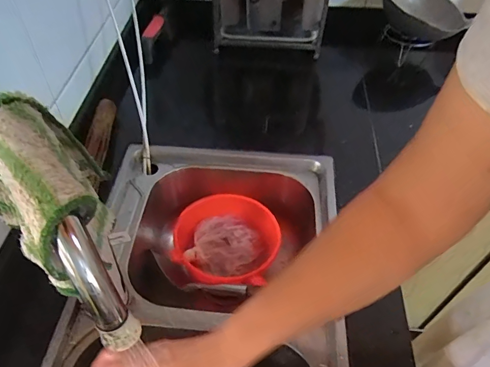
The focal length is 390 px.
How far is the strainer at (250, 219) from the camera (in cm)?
73.8
